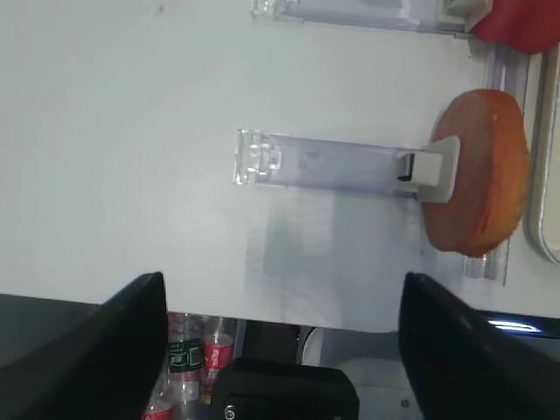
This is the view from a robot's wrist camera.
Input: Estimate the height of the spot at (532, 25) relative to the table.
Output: approx. 5.6 cm
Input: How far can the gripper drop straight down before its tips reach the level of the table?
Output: approx. 17.3 cm
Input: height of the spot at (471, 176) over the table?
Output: approx. 7.7 cm
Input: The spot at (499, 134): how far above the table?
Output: approx. 9.5 cm
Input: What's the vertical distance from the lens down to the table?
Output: approx. 29.4 cm
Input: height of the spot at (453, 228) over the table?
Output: approx. 6.5 cm
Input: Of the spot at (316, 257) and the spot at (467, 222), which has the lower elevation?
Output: the spot at (316, 257)
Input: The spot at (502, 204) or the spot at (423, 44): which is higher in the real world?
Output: the spot at (502, 204)
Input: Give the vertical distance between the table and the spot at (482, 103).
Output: approx. 7.9 cm
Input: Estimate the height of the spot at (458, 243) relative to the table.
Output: approx. 7.0 cm
